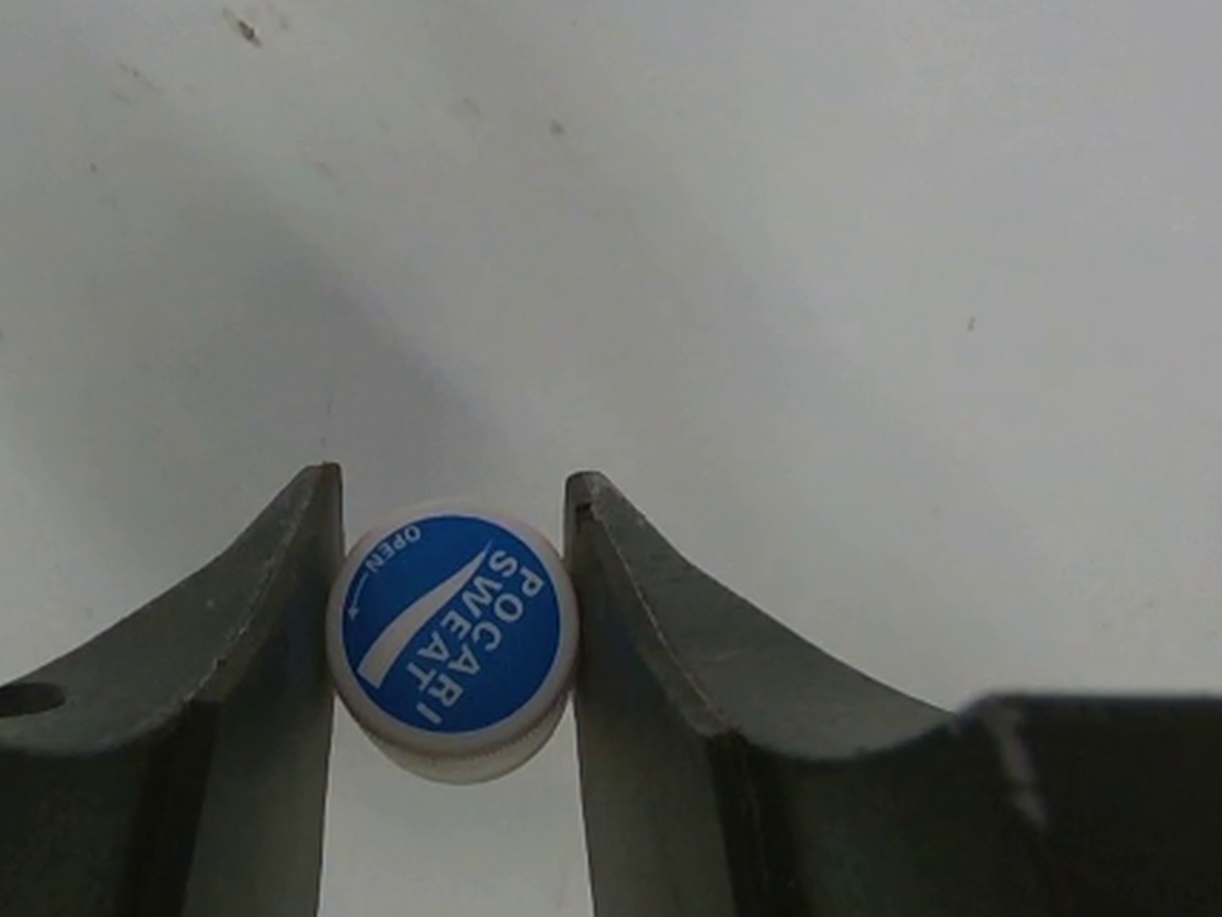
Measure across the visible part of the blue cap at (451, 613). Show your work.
Real span ≈ 3.0 cm
Edges: (451, 504), (451, 778)
Span in pixels = 778 − 504 = 274 px
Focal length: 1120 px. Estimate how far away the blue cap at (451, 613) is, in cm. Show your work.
Depth = focal length × real span / span in pixels = 1120 × 3.0 / 274 = 12.3 cm
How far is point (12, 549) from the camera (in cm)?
21.2
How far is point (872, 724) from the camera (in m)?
0.070
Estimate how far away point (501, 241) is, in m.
0.204
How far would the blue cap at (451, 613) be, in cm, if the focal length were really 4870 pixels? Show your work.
Depth = focal length × real span / span in pixels = 4870 × 3.0 / 274 = 53.3 cm
